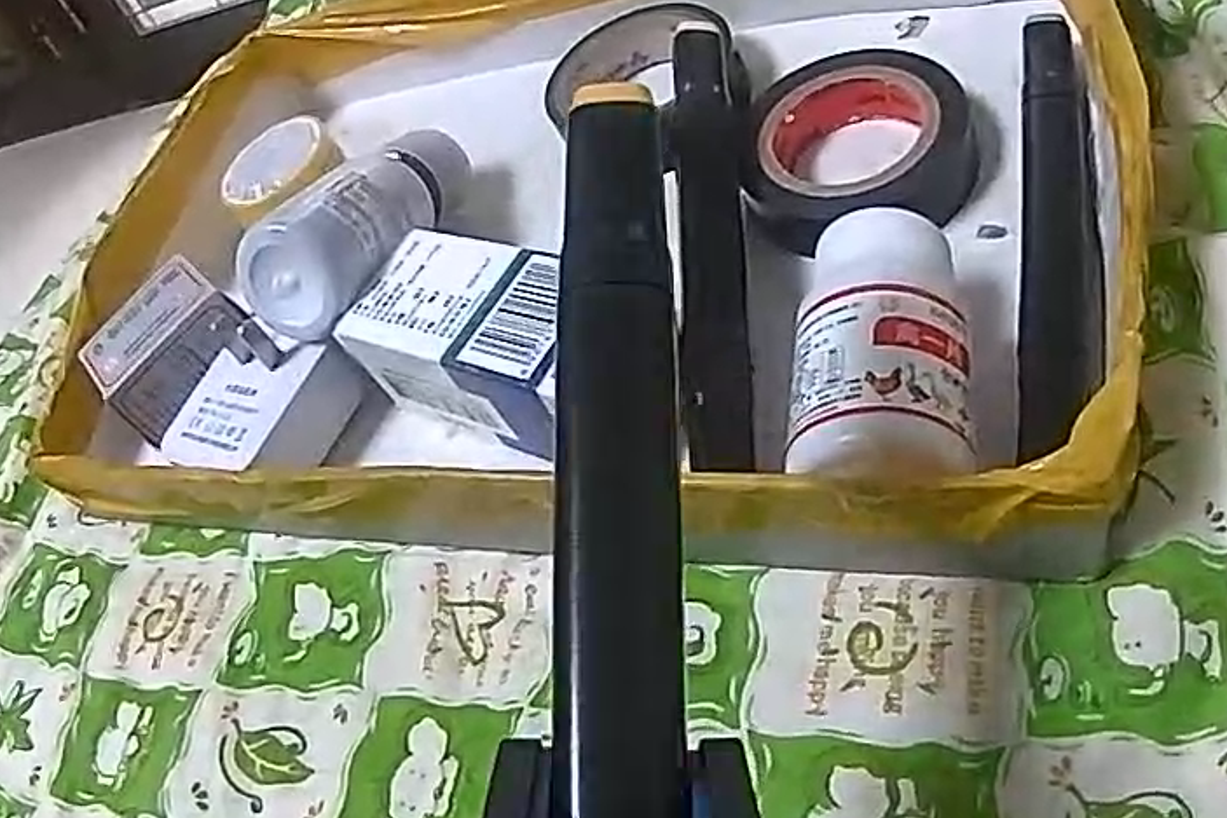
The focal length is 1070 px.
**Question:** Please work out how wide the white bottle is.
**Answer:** 33 mm

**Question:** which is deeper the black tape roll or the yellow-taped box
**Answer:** the black tape roll

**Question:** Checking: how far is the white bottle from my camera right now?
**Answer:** 186 mm

